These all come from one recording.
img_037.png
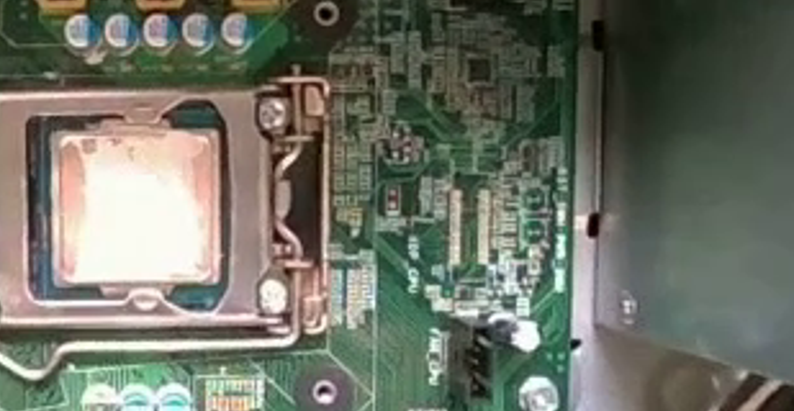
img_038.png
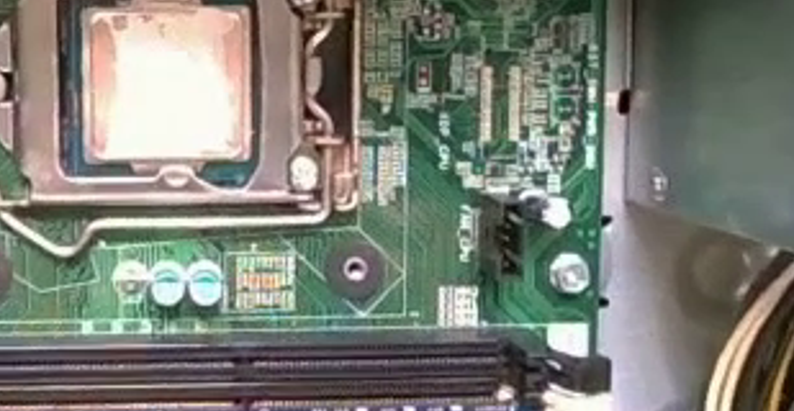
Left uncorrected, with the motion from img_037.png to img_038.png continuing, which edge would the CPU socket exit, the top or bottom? top
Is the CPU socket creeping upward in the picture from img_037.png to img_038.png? yes
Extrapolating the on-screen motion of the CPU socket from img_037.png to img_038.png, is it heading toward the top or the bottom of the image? the top
